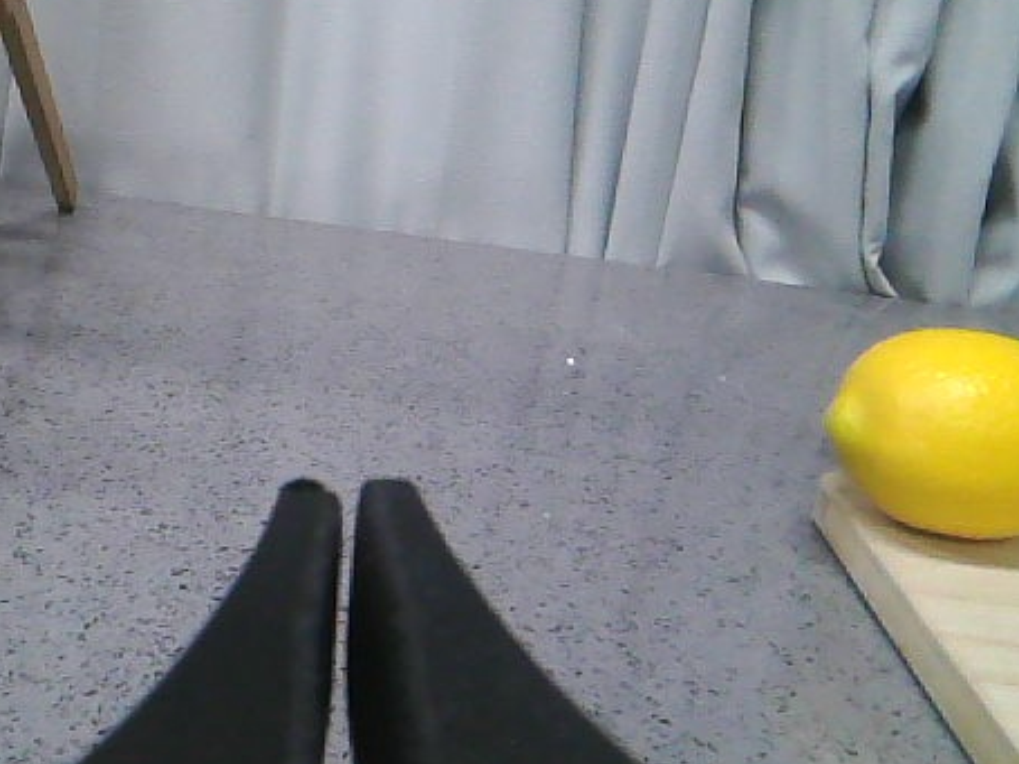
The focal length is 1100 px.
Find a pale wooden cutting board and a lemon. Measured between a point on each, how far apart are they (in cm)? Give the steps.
Pale wooden cutting board: pixel (973, 612), depth: about 31.2 cm
Lemon: pixel (943, 422), depth: about 32.9 cm
Offset in the image plane: about 5.1 cm
Depth offset = 32.9 - 31.2 = 1.7 cm
Total distance = sqrt(offset in the image plane^2 + depth offset^2) = sqrt(5.1^2 + 1.7^2) = 5.4 cm
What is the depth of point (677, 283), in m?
0.679
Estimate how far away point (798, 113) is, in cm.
67.8
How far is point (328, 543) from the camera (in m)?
0.097
